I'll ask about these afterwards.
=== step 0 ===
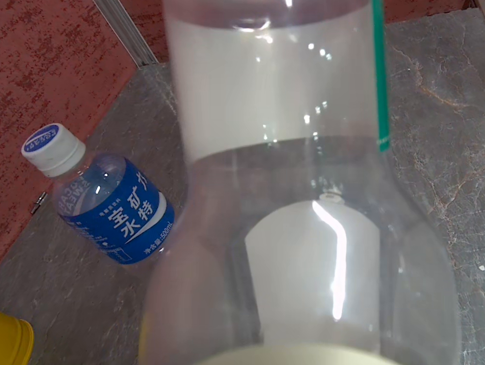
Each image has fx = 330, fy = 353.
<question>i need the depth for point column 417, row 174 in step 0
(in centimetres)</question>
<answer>35.1</answer>
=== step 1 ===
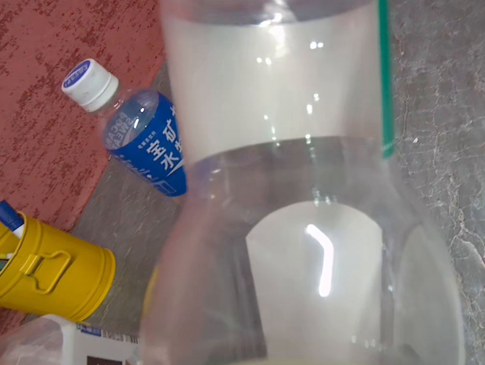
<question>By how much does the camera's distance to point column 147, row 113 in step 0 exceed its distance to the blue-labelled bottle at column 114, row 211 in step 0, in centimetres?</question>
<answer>39.5</answer>
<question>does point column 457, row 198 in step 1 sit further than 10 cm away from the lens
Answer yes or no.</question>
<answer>yes</answer>
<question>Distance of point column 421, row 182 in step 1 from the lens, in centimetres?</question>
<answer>28.3</answer>
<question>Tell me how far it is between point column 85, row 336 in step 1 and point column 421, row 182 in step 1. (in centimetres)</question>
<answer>27.4</answer>
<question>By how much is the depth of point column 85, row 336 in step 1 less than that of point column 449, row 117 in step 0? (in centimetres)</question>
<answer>18.7</answer>
